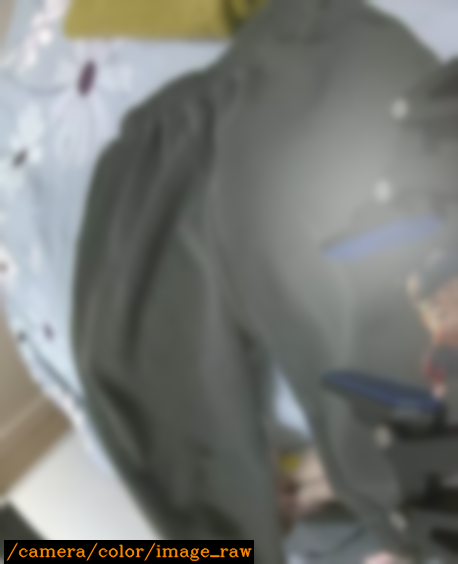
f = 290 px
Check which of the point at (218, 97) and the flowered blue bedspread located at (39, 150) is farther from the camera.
The flowered blue bedspread located at (39, 150)
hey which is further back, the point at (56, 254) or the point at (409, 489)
The point at (56, 254)
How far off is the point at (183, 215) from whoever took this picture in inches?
Approximately 8.1 inches
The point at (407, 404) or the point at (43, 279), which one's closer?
The point at (407, 404)
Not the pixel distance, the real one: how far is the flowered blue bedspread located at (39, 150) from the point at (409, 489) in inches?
Approximately 22.1 inches
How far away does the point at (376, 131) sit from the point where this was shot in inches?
Approximately 5.3 inches
